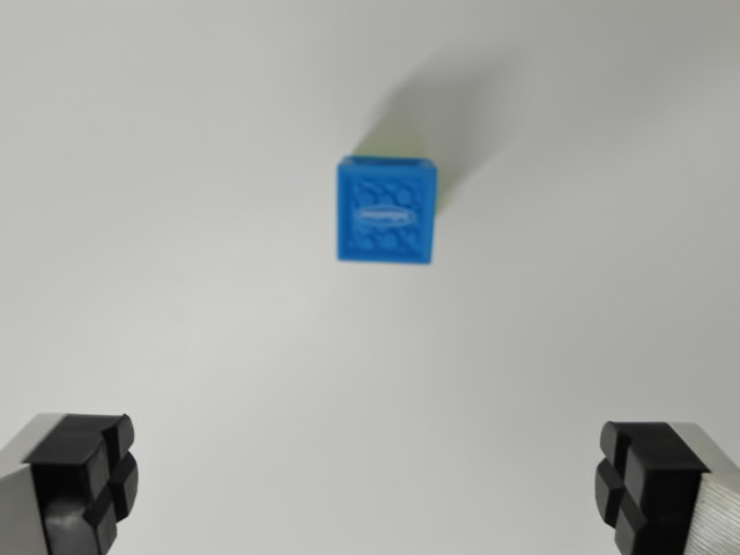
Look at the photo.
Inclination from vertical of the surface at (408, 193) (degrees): 85°
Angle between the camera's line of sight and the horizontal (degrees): 72°
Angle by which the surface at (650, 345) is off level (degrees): 0°
